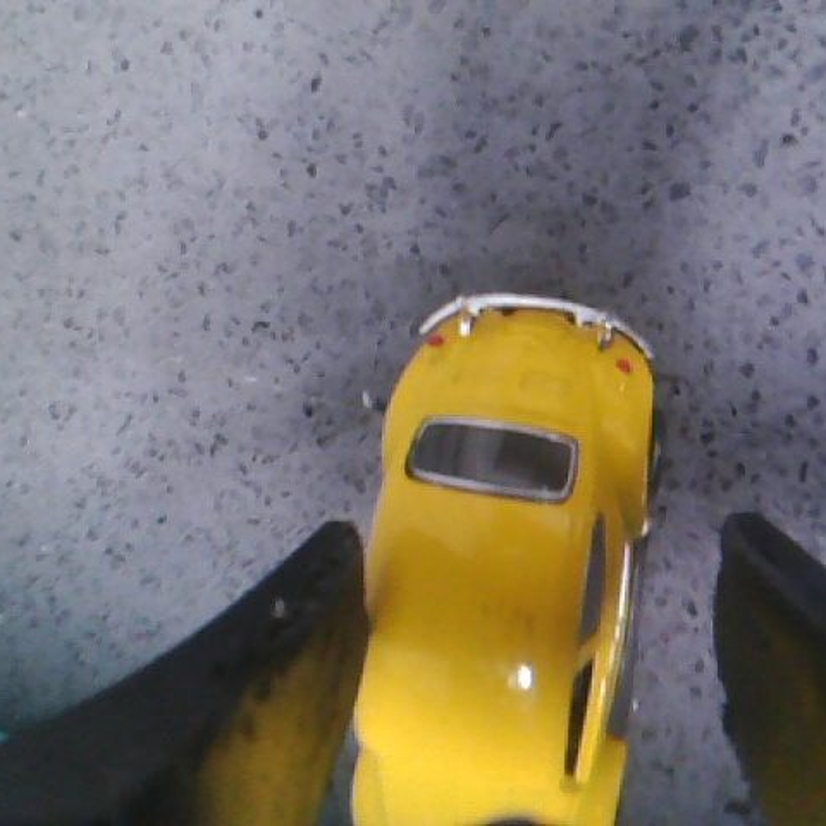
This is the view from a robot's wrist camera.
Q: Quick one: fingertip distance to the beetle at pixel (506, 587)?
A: About 0.6 centimeters from the beetle at pixel (506, 587).
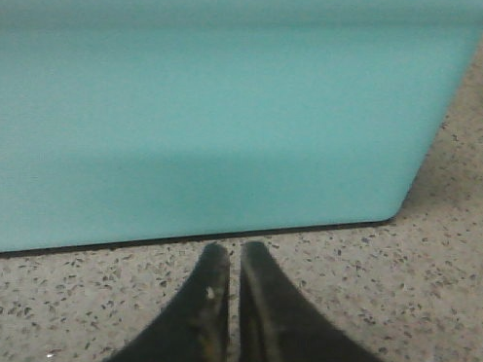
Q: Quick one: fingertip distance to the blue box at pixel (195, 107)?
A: About 6.0 centimeters from the blue box at pixel (195, 107).
